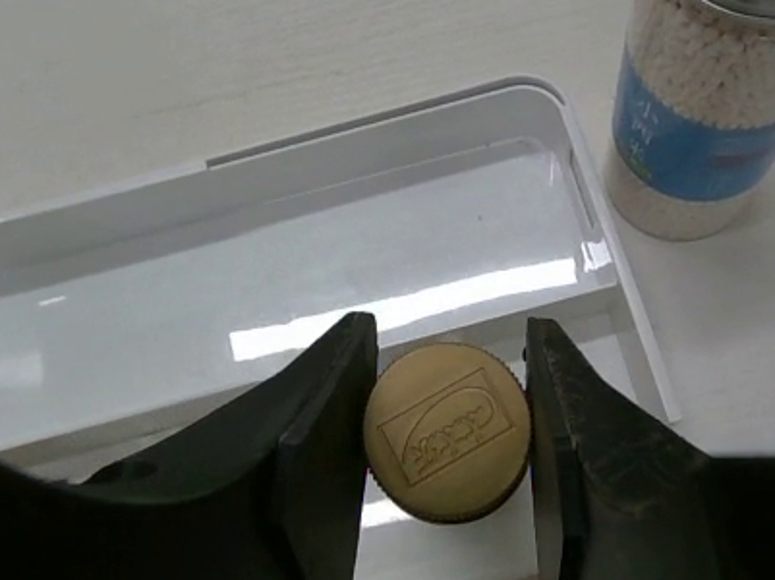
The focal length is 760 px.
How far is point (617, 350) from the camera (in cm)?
28.0
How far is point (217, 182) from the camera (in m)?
0.282
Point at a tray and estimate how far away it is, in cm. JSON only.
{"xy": [53, 339], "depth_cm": 29.5}
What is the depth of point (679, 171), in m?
0.245
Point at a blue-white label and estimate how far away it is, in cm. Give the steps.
Pixel: (683, 159)
Opposite edges: (615, 116), (772, 164)
Apparent span = √((772 - 615)² + (164 - 116)²) = 164 px
Physical span ≈ 5.3 cm
Distance = focal length × physical span / apparent span = 760 × 5.3 / 164 = 24.6 cm
